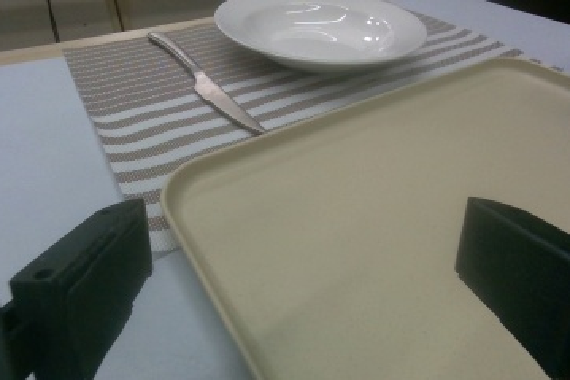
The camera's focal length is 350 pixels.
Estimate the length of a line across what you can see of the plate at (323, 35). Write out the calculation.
Actual size ≈ 18.6 cm
Edge pixels: (227, 36), (426, 36)
Size in the image = 426 − 227 = 199 px
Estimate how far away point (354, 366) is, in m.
0.145
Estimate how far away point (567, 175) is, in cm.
23.7
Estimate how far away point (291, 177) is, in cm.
22.3
